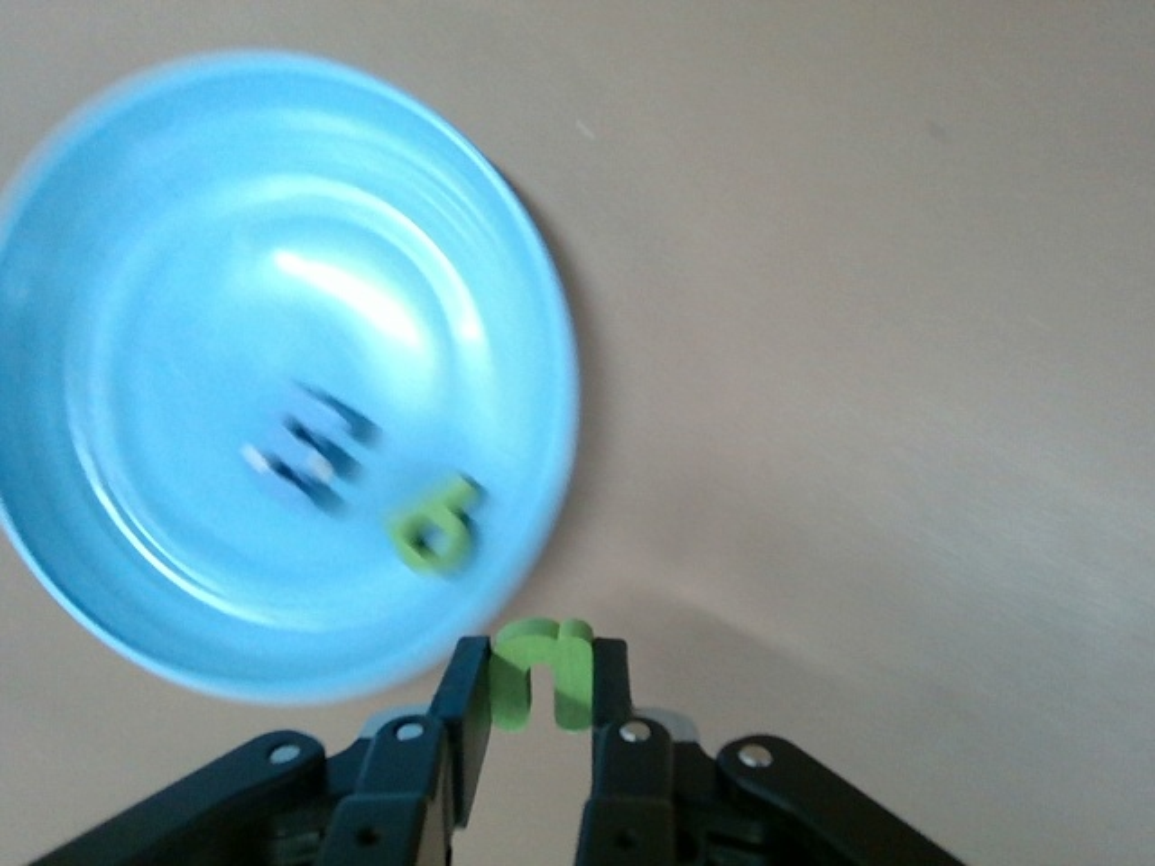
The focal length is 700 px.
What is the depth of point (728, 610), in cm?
23.3
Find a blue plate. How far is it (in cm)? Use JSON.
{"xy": [291, 368], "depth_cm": 23.4}
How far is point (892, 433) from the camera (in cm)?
22.4
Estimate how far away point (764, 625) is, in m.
0.23
